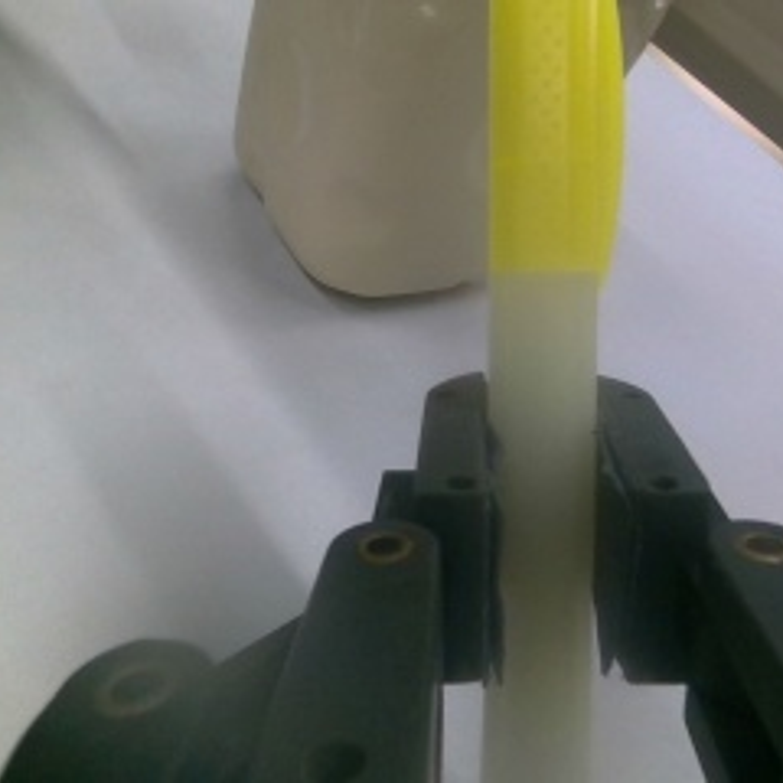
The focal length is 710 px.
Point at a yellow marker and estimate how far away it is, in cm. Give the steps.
Position in the image: (556, 37)
Edges: (490, 390), (595, 391)
Span in the image = sqrt((595 - 490)^2 + (391 - 390)^2) = 105 px
Physical span: about 1.3 cm
Distance = focal length * physical span / span in the image = 710 * 1.3 / 105 = 8.8 cm
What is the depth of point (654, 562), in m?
0.07
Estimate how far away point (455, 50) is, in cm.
15.0
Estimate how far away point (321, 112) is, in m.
0.17
